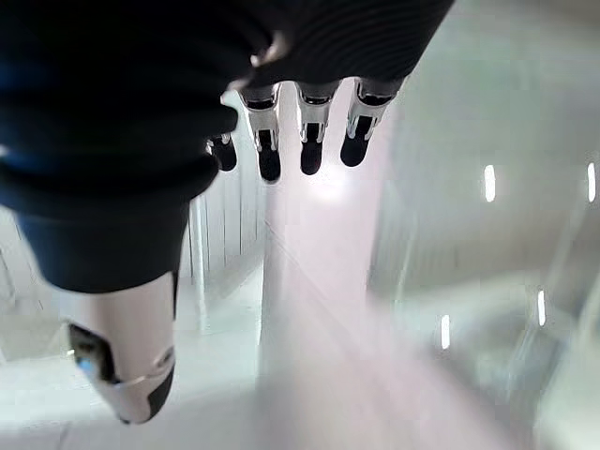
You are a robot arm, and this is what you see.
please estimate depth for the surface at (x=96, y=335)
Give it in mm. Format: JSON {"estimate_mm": 74}
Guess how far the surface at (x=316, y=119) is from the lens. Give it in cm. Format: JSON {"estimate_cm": 15.4}
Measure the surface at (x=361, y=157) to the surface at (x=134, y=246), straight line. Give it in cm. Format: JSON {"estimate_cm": 14.5}
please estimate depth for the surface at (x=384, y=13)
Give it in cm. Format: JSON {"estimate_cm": 7.6}
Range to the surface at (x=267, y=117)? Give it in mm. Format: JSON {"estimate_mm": 151}
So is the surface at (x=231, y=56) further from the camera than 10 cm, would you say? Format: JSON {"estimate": false}
